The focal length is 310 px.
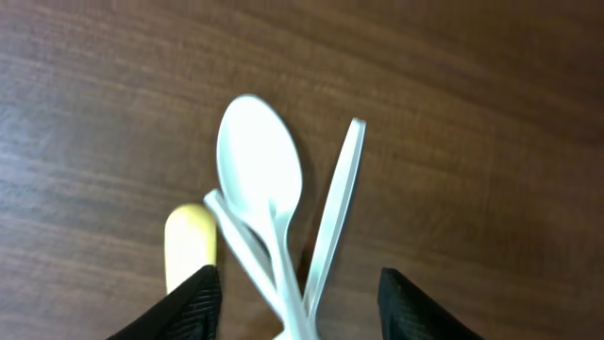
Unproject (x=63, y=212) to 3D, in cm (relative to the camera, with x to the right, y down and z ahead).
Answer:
(-10.5, 1.9, 13.6)

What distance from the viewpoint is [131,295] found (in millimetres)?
137

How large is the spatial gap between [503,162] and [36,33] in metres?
0.255

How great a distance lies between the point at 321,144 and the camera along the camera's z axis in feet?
0.531

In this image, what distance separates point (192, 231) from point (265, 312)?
5.3cm

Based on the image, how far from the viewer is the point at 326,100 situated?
0.165 m

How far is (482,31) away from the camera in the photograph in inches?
7.54

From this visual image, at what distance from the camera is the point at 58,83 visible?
0.141 metres

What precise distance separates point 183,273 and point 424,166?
136 mm

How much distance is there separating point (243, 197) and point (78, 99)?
0.294ft

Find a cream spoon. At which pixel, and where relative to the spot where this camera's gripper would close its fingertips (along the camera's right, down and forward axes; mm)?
[189,240], offset (-50, -2, 46)

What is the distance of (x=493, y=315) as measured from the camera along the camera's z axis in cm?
17.0

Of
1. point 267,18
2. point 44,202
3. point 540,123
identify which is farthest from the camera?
point 540,123

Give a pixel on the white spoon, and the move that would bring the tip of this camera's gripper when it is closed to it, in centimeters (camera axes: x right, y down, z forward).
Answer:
[260,170], offset (-1.9, -3.4, 5.2)

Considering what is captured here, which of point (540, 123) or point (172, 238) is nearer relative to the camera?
point (172, 238)

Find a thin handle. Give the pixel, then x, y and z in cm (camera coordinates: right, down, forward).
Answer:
(342, 179), at (2.3, 0.6, 16.2)

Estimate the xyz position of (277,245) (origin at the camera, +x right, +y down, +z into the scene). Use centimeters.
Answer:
(-1.0, 3.5, 14.3)

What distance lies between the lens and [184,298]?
0.228 feet

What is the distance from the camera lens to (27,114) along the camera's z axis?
137 mm
